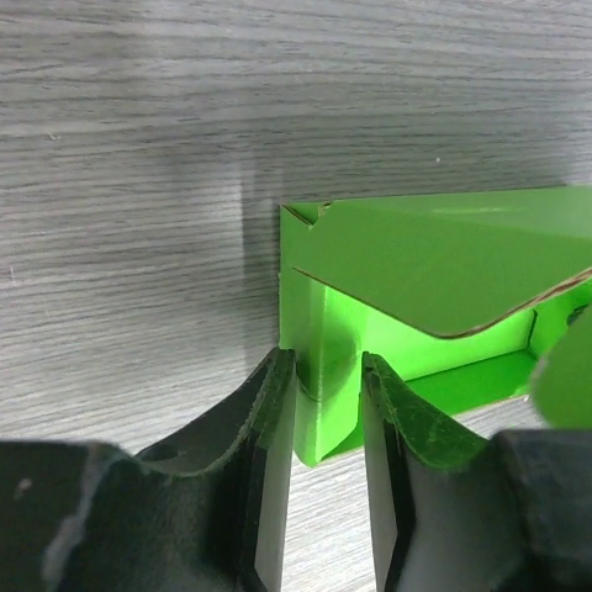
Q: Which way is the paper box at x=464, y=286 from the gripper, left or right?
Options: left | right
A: right
